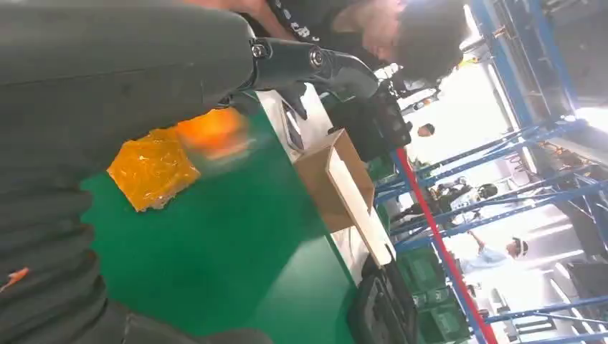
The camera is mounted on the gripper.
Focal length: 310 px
**Range to point [129, 147] (inches)? A rough figure will do. Tell me briefly.**
15 inches or so.

